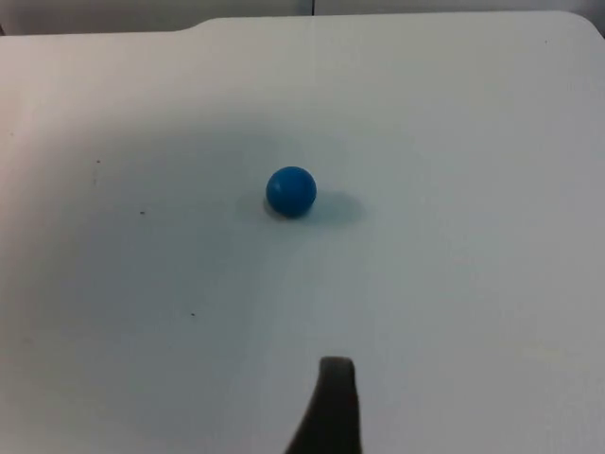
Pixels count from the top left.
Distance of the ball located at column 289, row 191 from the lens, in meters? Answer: 0.489
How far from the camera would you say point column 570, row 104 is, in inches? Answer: 24.9
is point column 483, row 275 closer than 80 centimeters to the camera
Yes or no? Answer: Yes
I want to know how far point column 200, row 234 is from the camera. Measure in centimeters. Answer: 50.3
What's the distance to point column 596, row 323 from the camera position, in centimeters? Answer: 45.0
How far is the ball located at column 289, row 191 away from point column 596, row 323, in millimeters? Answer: 264
